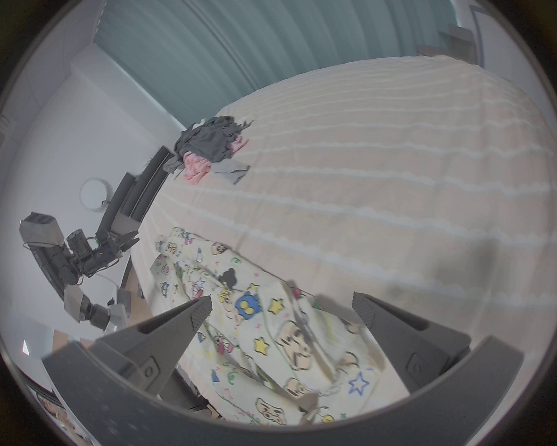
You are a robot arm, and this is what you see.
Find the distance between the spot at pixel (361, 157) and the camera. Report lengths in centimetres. 24.3 centimetres
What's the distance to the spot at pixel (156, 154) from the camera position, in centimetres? 175.5 centimetres
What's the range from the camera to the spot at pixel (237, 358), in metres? 0.188 metres
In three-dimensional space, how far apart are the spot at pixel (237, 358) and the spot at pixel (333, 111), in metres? 0.600 metres
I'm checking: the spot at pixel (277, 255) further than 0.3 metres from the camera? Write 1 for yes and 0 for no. 0
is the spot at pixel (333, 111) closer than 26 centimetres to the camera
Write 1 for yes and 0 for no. 0
